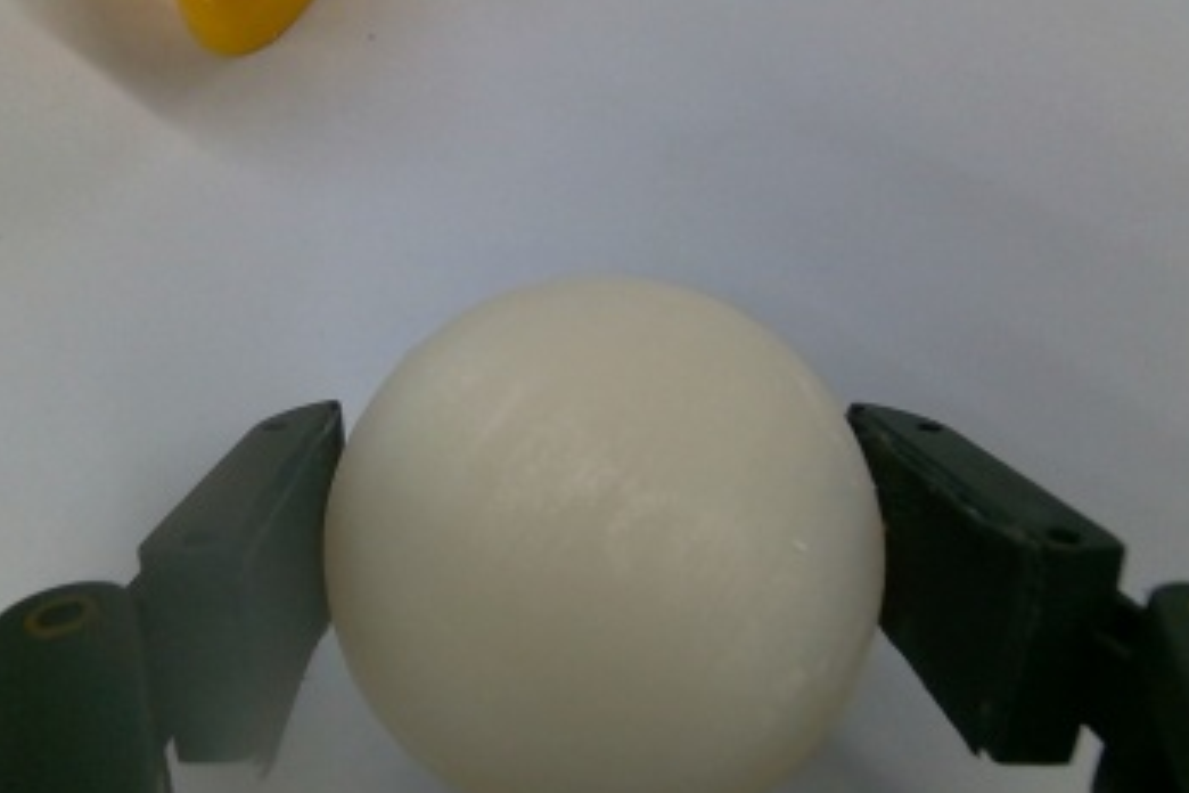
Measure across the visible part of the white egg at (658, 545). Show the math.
Real size ~ 6.0 cm
Edges: (329, 545), (879, 545)
Size in pixels = 879 - 329 = 550 px
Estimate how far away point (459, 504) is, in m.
0.07
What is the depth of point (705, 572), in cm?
7.1
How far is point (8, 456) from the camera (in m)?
0.16
